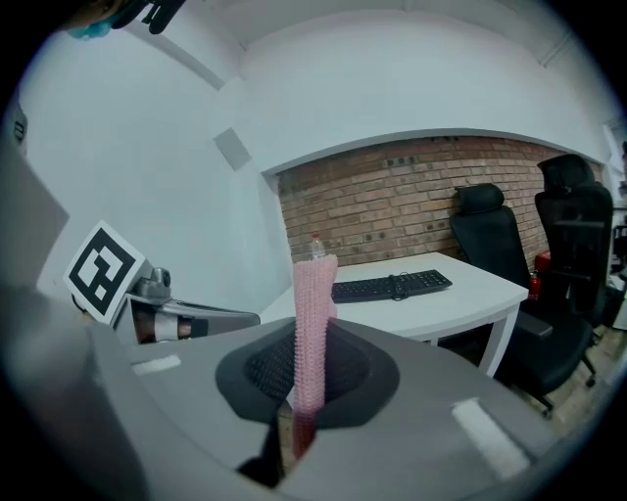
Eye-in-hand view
Question: depth of the spot at pixel (247, 222)
In meters, please.
Answer: 0.824 m.

Question: depth of the spot at pixel (312, 214)
In meters, please.
Answer: 0.923 m.

Question: depth of the spot at pixel (264, 113)
In meters, please.
Answer: 0.758 m.

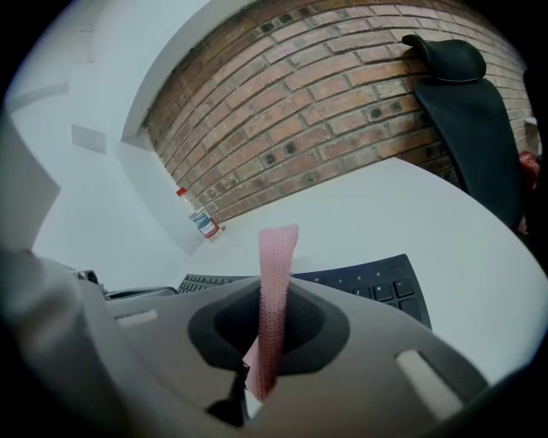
Question: depth of the spot at pixel (217, 104)
In meters, please.
Answer: 0.350 m.

Question: depth of the spot at pixel (276, 270)
In meters, please.
Answer: 0.082 m.

Question: depth of the spot at pixel (285, 164)
In meters, please.
Answer: 0.420 m.

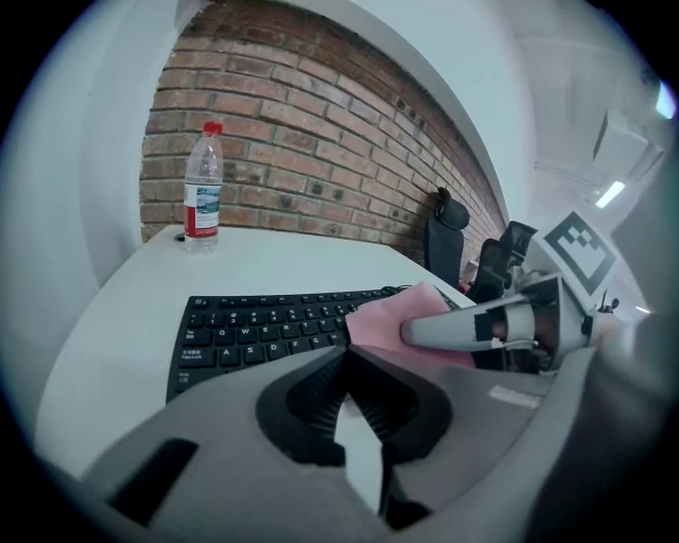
Question: depth of the spot at pixel (483, 215)
In meters, please.
Answer: 1.178 m.

Question: depth of the spot at pixel (367, 178)
In meters, please.
Answer: 0.518 m.

Question: depth of the spot at pixel (331, 157)
In meters, please.
Answer: 0.428 m.

